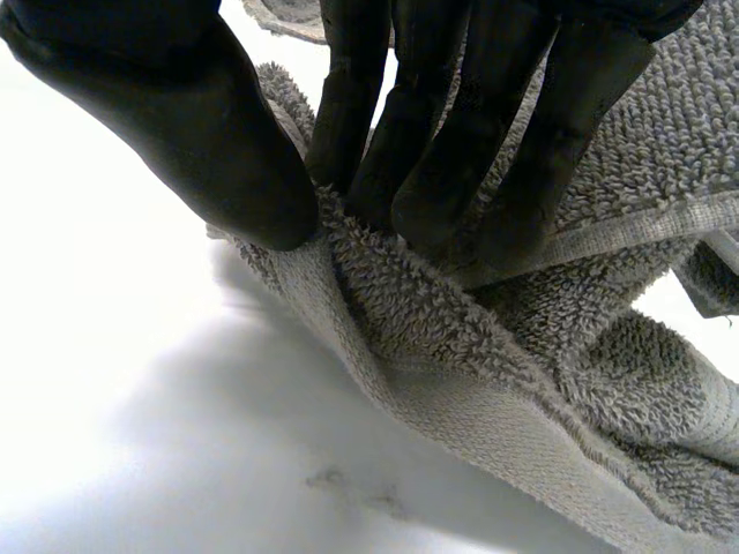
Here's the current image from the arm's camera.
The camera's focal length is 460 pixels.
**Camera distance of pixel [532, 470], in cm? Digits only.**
11.4

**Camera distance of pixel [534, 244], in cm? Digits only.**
10.7

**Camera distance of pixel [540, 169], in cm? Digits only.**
10.6

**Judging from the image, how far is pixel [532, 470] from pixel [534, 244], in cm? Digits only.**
5.7

